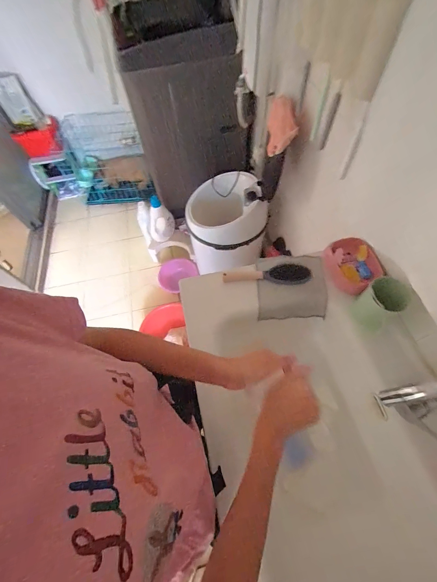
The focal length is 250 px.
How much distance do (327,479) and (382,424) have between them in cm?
16.0

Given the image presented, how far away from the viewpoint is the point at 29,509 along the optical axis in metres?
0.171

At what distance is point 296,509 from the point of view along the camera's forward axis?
497mm

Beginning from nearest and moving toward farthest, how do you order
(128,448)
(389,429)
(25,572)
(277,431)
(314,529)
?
(25,572)
(128,448)
(277,431)
(314,529)
(389,429)

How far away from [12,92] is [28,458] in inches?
82.45

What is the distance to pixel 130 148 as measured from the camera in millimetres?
1856

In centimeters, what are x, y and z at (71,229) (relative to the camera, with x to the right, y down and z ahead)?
(-112.1, -46.6, 192.0)

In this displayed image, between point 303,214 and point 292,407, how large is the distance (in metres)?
1.011

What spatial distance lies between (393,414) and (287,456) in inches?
9.57

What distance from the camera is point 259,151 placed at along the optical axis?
115.0 centimetres

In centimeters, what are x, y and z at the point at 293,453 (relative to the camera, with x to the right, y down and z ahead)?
(16.7, 36.4, 56.5)

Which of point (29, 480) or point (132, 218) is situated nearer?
point (29, 480)

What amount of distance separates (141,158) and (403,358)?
6.859 feet

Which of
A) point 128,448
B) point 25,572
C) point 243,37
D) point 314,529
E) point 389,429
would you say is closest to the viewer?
point 25,572

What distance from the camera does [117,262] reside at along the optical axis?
6.271ft

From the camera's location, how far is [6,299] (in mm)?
252

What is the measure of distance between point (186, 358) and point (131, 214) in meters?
1.749

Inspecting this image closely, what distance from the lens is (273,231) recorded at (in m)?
1.288

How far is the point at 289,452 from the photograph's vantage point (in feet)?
1.863

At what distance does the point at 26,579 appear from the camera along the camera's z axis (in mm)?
152

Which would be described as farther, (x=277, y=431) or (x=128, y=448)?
(x=277, y=431)

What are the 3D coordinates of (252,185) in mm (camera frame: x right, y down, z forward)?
(151, -468, 1118)

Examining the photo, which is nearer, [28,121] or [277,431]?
[277,431]
